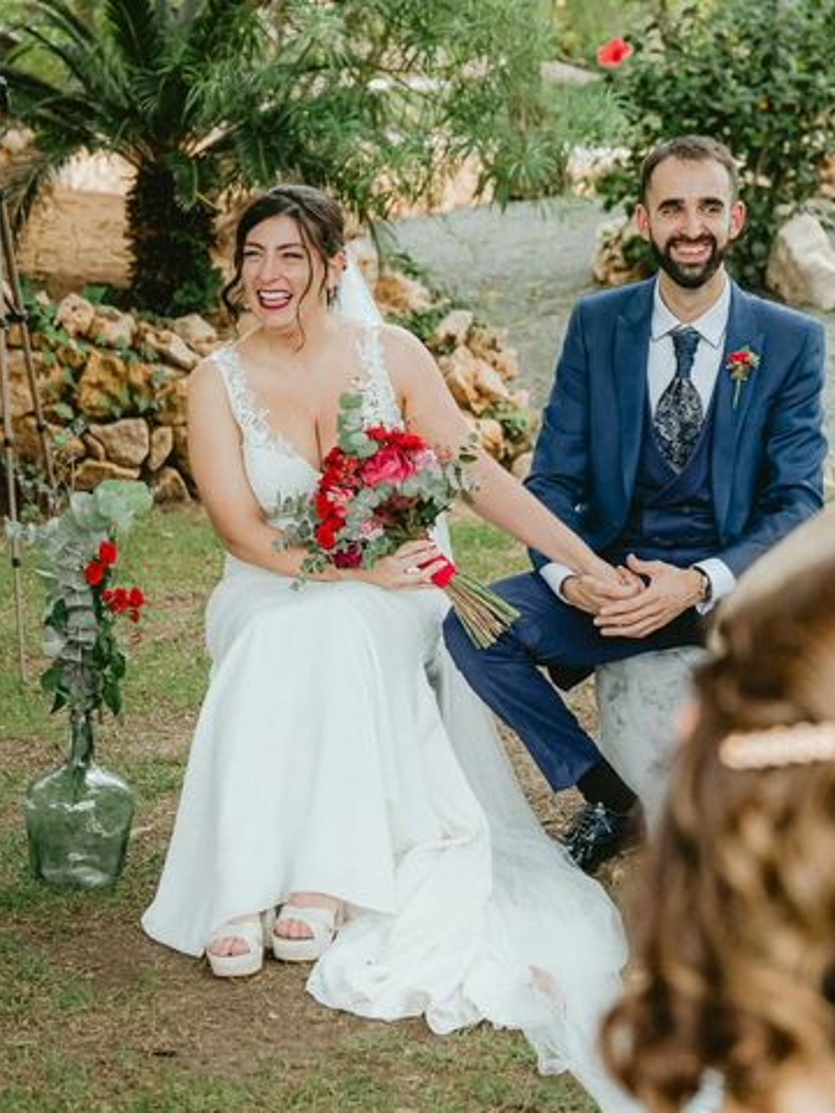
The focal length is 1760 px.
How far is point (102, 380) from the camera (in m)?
8.539
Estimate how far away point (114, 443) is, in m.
8.547
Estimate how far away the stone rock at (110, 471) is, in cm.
852.3
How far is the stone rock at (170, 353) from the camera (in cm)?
878.9
